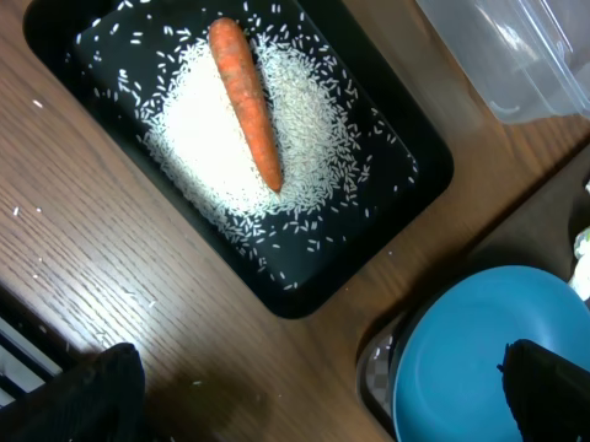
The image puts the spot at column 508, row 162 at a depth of 36 cm.
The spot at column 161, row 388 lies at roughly 31 cm from the camera.
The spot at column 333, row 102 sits 32 cm from the camera.
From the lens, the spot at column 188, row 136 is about 30 cm away.
